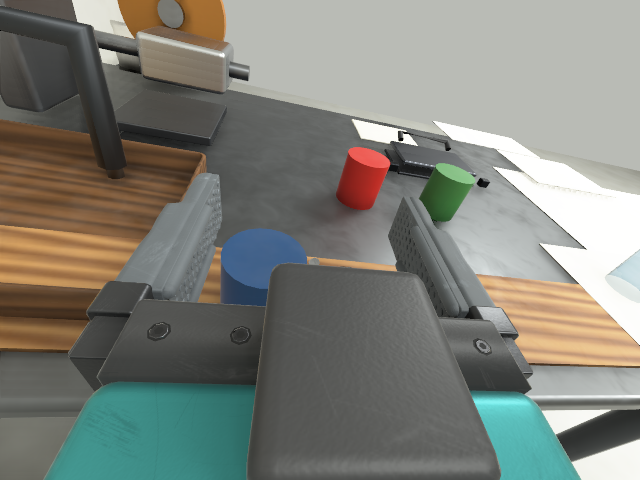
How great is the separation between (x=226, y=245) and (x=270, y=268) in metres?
0.048

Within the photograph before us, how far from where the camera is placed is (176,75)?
56.2 centimetres

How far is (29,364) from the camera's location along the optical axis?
0.245 meters

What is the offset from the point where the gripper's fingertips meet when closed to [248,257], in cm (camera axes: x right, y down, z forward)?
(-6.1, 3.4, 10.6)

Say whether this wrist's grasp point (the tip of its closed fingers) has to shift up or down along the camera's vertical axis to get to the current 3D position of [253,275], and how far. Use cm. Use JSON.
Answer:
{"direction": "down", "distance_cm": 4.8}

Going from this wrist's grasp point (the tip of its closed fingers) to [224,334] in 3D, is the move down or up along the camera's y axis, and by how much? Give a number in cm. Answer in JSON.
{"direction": "down", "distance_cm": 3.9}

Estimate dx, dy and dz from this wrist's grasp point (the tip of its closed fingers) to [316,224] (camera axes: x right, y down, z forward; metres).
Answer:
(-0.001, -0.009, 0.330)

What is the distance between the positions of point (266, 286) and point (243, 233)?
2.76 inches

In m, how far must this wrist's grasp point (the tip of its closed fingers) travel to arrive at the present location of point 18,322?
0.304

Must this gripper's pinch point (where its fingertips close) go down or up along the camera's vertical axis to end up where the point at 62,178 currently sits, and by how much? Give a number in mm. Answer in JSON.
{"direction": "up", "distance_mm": 73}

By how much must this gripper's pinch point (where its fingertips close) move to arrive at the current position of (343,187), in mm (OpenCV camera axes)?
(49, -81, 386)

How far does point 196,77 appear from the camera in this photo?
568 mm

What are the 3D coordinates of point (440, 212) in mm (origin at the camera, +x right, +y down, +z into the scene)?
(241, -55, 577)

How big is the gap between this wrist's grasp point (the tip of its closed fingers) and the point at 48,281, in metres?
0.316

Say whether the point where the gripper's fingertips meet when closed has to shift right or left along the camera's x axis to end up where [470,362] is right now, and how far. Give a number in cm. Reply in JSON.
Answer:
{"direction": "right", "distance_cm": 4.1}

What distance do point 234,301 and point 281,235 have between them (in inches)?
3.15

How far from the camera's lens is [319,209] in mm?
524

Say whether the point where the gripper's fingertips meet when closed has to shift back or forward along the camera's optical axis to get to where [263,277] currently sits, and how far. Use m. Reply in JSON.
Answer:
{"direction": "forward", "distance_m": 0.093}

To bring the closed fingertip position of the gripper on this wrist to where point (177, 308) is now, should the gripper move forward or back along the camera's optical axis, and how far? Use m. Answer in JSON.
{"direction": "back", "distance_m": 0.088}

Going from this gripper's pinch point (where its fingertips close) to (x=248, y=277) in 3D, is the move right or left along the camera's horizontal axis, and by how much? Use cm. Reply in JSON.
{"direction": "left", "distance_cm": 5.6}
